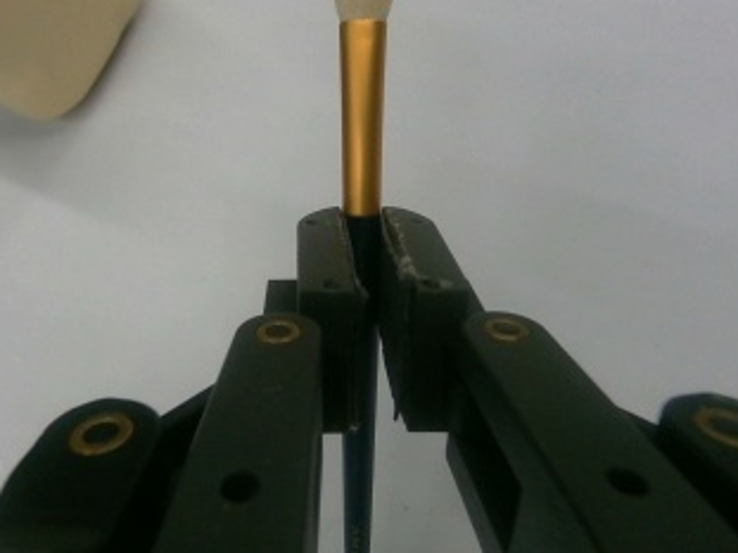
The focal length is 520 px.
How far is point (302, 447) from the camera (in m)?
0.05
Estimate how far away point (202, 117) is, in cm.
20.9
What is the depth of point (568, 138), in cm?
17.2
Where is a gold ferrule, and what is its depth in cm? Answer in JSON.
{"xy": [361, 34], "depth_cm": 8.0}
